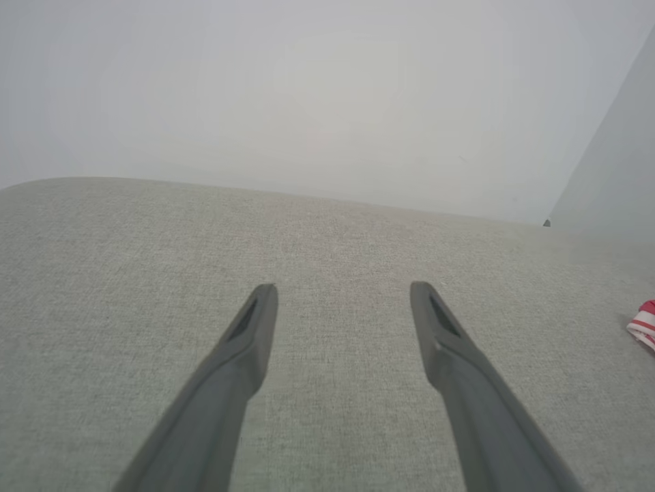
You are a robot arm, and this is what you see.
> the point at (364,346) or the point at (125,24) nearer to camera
Pretty sure it's the point at (364,346).
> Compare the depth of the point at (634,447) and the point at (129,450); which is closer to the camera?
It looks like the point at (129,450) is nearer.
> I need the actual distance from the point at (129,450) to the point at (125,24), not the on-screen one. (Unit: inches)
Straight line: 23.4 inches.
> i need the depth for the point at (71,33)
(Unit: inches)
The depth is 20.0 inches.
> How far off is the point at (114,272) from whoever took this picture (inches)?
Estimated at 10.0 inches.
